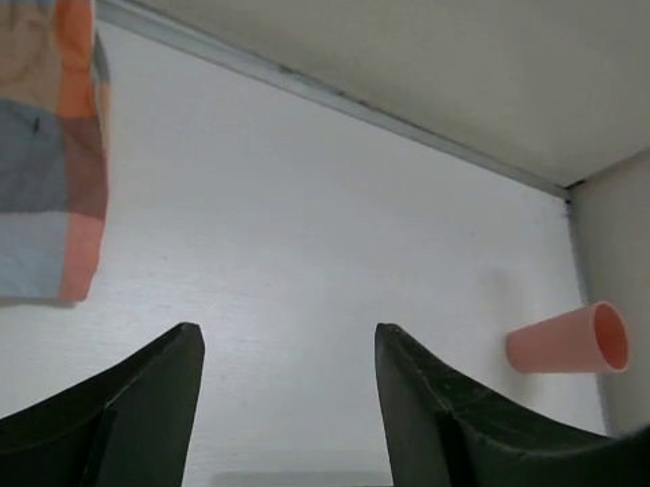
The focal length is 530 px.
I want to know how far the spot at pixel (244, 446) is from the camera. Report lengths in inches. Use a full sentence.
Measured from the camera, the spot at pixel (244, 446) is 18.1 inches away.
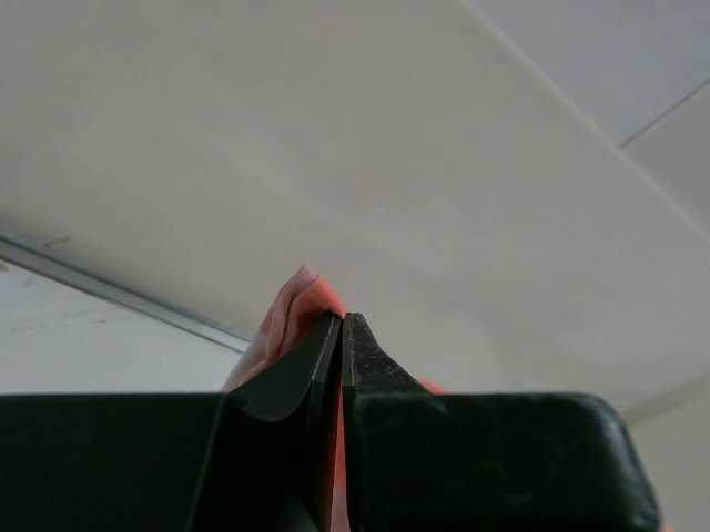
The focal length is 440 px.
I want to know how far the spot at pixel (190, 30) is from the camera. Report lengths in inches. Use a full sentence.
Measured from the camera, the spot at pixel (190, 30) is 15.1 inches away.
